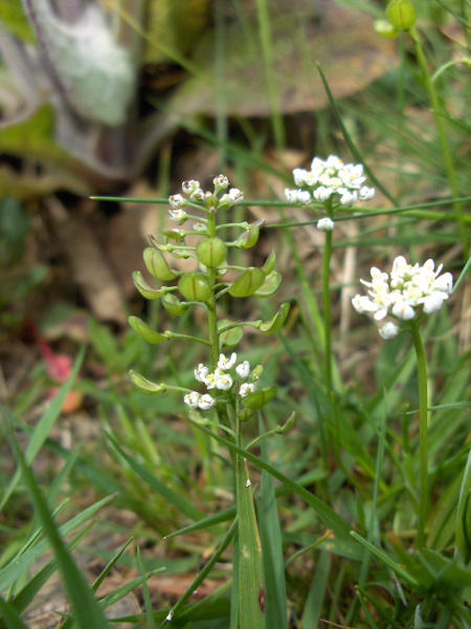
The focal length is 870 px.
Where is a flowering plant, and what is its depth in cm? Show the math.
Pixel: (404, 293)
Edges: (356, 309), (451, 276)
Size in pixels = √((451 - 356)² + (309 - 276)²) = 101 px
Real size ≈ 1.4 cm
Depth = focal length · real size / size in pixels = 870 · 1.4 / 101 = 12.1 cm
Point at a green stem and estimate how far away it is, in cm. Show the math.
Pixel: (421, 428)
Edges: (417, 321), (421, 547)
Size in pixels = √((421 - 417)² + (547 - 321)²) = 226 px
Real size ≈ 3.1 cm
Depth = focal length · real size / size in pixels = 870 · 3.1 / 226 = 11.9 cm
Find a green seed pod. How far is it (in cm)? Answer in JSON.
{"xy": [147, 331], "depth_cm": 12.4}
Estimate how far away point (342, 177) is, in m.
0.13
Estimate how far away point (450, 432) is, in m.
0.15
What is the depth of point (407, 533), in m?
0.14
